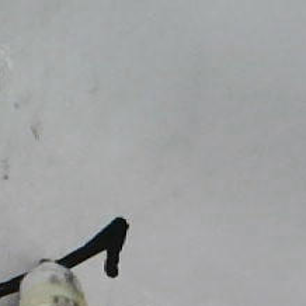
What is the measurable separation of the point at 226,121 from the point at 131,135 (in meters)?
0.026

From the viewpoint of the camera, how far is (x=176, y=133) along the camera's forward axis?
189 millimetres

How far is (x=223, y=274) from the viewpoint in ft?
0.593

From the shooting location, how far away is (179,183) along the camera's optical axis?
0.186m

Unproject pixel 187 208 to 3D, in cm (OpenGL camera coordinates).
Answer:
(0.9, -1.5, -18.5)

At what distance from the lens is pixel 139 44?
0.194 metres

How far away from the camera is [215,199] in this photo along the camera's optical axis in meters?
0.184

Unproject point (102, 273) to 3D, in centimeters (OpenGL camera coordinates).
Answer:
(-1.3, -3.3, -18.5)

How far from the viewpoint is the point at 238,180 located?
184mm

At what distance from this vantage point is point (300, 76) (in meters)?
0.186

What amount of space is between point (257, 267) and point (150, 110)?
5.1 centimetres

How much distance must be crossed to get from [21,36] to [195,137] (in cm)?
5.9

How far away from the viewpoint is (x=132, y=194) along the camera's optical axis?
0.616ft

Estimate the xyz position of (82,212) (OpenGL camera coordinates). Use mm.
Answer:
(-20, -17, -189)

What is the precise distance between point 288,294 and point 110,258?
0.047m

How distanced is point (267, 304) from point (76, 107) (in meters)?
0.074

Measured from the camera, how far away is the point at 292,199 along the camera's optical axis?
0.595 ft
